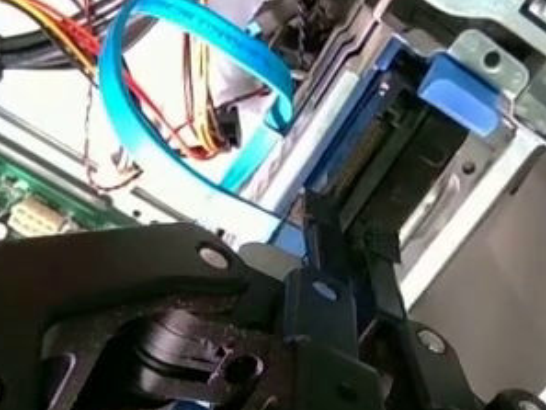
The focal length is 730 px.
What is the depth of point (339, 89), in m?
0.162
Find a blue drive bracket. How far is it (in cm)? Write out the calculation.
Location: (451, 89)
Edges: (428, 72), (499, 119)
Size in pixels = √((499 - 428)² + (119 - 72)²) = 85 px
True size ≈ 1.7 cm
Distance from the camera = focal length · true size / size in pixels = 730 · 1.7 / 85 = 14.6 cm
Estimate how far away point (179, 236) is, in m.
0.112
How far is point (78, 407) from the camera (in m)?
0.106
